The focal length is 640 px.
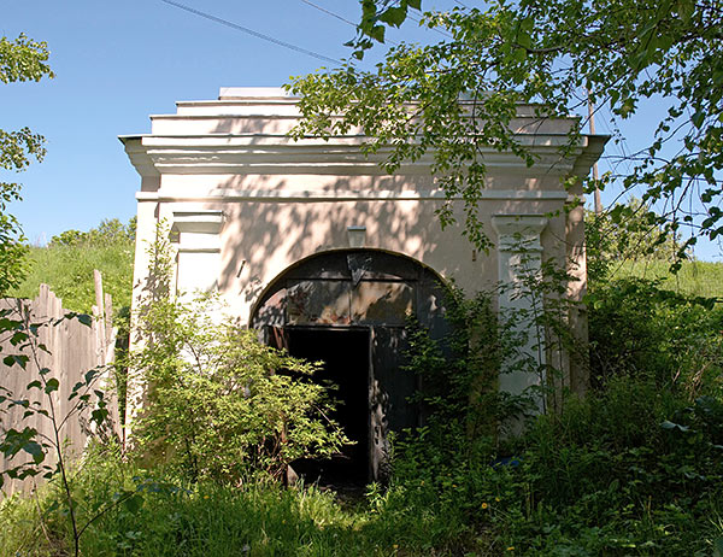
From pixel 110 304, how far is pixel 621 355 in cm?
649

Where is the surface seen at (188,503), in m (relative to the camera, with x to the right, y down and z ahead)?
(-1.39, 1.81, 5.15)

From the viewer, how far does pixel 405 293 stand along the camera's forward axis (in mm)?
7637

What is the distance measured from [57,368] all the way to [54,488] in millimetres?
1147

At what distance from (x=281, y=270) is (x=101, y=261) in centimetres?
1059

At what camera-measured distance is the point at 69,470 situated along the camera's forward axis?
6090 mm

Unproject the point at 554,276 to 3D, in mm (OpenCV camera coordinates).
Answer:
(2165, -20, 7160)

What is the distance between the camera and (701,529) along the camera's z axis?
4441 mm

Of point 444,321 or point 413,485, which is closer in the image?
point 413,485

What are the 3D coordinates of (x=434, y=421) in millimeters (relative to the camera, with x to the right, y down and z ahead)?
(800, 1566, 7016)

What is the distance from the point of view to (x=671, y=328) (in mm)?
8922

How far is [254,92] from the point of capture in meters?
8.89

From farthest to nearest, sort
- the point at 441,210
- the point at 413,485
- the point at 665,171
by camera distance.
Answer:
the point at 441,210, the point at 413,485, the point at 665,171

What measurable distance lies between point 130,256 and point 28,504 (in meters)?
11.2

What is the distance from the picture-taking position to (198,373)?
6.86m

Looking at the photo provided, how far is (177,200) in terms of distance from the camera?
774 centimetres

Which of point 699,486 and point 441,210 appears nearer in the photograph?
point 699,486

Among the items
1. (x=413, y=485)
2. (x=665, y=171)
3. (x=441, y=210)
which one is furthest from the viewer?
(x=441, y=210)

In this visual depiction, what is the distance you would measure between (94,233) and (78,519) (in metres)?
25.9

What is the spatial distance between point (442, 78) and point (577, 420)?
11.5ft

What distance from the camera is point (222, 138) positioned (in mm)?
7586

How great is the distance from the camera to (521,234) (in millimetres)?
7562
